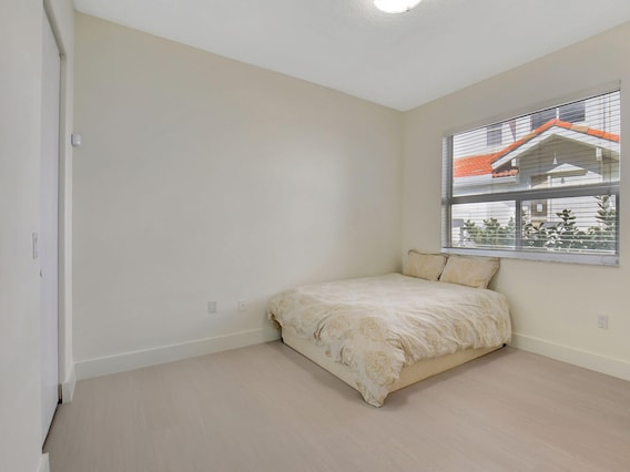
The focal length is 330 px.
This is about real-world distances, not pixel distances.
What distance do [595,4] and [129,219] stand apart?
3753 millimetres

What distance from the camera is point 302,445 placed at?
1.73m

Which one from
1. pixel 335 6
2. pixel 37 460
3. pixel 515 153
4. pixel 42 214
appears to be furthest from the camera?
pixel 515 153

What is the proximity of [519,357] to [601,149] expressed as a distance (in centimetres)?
190

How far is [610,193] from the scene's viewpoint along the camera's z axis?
8.34 ft

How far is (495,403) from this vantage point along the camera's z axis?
6.85ft

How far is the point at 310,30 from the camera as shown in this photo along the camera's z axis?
8.54 ft

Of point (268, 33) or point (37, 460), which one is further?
point (268, 33)

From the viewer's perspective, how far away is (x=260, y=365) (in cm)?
275

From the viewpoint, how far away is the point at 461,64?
305 cm

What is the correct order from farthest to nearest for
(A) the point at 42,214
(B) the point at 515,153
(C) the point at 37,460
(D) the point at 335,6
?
(B) the point at 515,153 → (D) the point at 335,6 → (A) the point at 42,214 → (C) the point at 37,460

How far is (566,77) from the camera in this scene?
8.98ft

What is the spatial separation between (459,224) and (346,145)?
1612mm

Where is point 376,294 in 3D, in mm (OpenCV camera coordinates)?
(579, 542, 3032)

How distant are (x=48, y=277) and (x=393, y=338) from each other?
6.97 feet

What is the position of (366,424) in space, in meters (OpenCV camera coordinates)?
(0.30, 1.10, 1.89)

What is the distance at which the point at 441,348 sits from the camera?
94.8 inches

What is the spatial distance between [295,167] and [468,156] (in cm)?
196

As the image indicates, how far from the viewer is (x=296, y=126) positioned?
11.3 ft

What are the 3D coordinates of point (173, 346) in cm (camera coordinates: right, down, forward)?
(-118, 93, 283)

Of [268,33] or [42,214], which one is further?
[268,33]

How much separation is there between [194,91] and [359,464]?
117 inches
